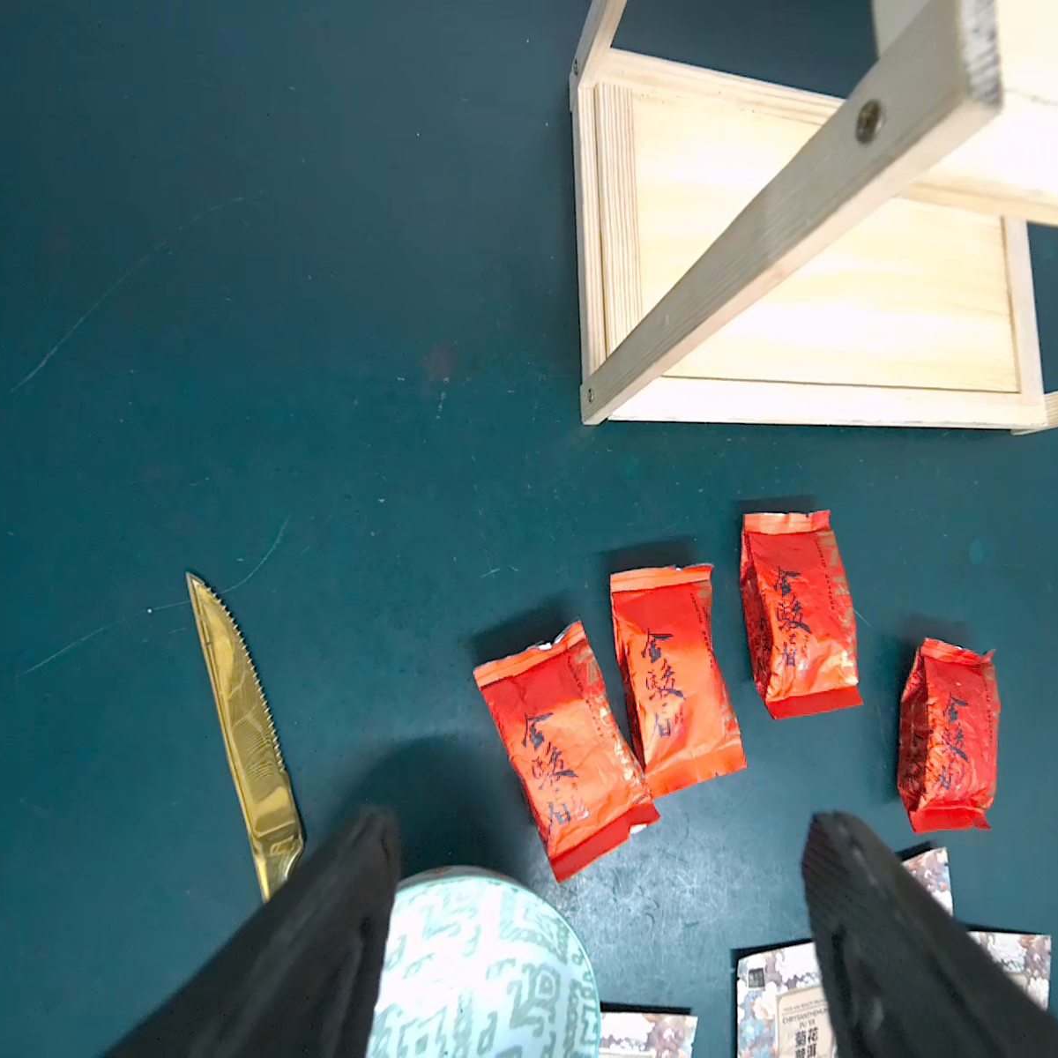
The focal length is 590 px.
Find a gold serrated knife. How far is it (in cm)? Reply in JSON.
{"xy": [245, 718], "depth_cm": 25.2}
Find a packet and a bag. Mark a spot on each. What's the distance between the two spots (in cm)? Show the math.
Packet: at (545, 689), depth: about 27.2 cm
Bag: at (686, 736), depth: about 29.0 cm
Offset across the image: about 7.2 cm
Depth offset = 29.0 - 27.2 = 1.8 cm
Distance = sqrt(offset across the image^2 + depth offset^2) = sqrt(7.2^2 + 1.8^2) = 7.4 cm
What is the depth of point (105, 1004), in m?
0.231
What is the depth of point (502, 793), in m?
0.282
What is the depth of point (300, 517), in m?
0.266
